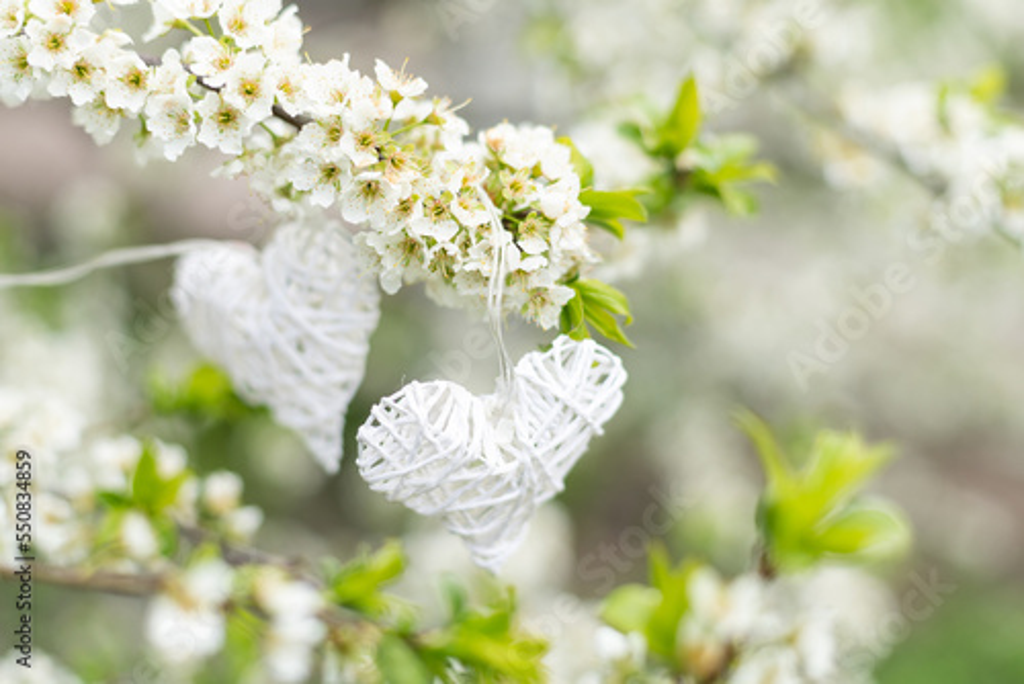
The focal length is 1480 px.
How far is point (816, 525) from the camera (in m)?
0.500
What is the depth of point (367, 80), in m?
0.381
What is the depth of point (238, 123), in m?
0.383
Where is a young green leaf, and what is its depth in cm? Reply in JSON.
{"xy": [680, 121], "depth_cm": 50.4}
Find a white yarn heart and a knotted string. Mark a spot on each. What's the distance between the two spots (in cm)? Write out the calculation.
White yarn heart: at (492, 443), depth ≈ 38.8 cm
Knotted string: at (498, 291), depth ≈ 37.7 cm
Gap across the image ≈ 4.0 cm
Depth gap = 38.8 - 37.7 = 1.1 cm
Straight-line distance = √(gap across the image² + depth gap²) = √(4.0² + 1.1²) = 4.1 cm
